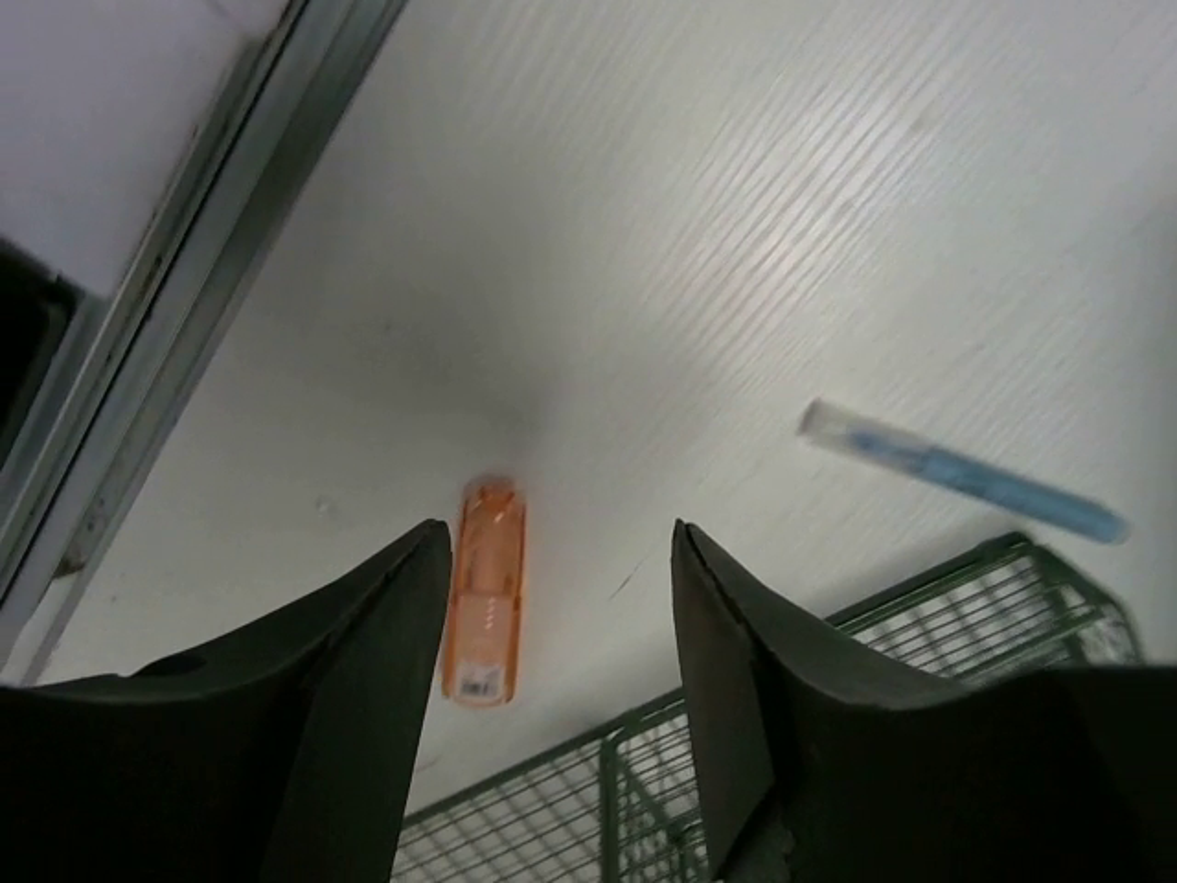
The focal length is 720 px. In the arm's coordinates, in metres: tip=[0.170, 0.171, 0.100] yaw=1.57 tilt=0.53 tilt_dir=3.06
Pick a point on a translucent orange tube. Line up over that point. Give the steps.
Translucent orange tube: at (480, 666)
Spot straight below the gripper: (557, 404)
Gap right in the picture ≈ -0.028 m
Gap up in the picture ≈ -0.096 m
Picture right, in the arm's axes = (cos(yaw), sin(yaw)) = (cos(1.57), sin(1.57)) = (0.001, 1.000)
Picture up, in the arm's axes = (-sin(yaw), cos(yaw)) = (-1.000, 0.001)
Move = gap right × picture right + gap up × picture up = -0.028 × (0.001, 1.000) + (-0.096) × (-1.000, 0.001) = (0.096, -0.028) m
New position = tip + move = (0.170, 0.171) + (0.096, -0.028) = (0.266, 0.143) m
Distance to move = √(0.096² + (-0.028)²) = 0.100 m
Lined up to begin with (within 0.02 m)? 0.100 ≥ 0.02, so no
